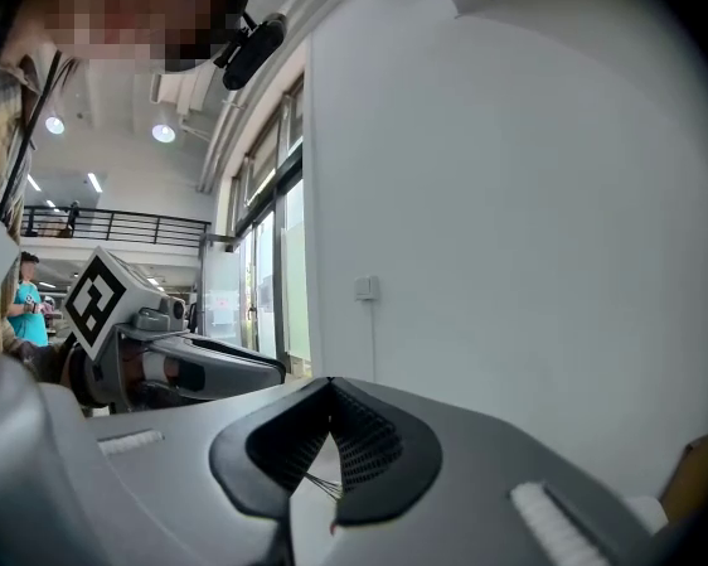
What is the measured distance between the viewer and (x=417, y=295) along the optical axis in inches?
23.26

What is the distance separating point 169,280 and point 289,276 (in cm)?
585.8

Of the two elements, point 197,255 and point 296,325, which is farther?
point 197,255

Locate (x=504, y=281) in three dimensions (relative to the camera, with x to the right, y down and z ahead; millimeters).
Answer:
(386, -5, 428)

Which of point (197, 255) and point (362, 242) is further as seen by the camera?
point (197, 255)

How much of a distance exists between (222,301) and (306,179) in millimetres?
2689

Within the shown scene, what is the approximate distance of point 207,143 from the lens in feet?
11.639

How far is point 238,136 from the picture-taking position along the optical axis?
111.81 inches

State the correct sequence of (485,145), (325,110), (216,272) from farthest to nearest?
(216,272) → (325,110) → (485,145)

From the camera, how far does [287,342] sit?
178.4 centimetres

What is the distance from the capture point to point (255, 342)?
227.6cm

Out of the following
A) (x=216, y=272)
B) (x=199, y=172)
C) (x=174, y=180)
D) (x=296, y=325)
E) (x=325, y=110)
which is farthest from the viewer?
(x=199, y=172)

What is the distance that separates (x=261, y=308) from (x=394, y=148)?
224.5 cm

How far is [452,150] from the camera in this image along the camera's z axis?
51.1 centimetres

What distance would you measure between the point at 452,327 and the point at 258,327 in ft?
7.842

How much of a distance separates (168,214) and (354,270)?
5.898 meters

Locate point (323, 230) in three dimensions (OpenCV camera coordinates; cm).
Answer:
(-15.0, -26.4, 91.8)

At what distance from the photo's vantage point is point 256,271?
7.764ft

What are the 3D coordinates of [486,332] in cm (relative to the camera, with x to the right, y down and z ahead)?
(35.3, 12.6, 44.9)

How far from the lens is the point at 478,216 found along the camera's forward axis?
47.4 centimetres

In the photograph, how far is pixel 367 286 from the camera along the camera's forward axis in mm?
699

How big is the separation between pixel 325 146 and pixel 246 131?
3.365 meters

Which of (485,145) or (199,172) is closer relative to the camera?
(485,145)
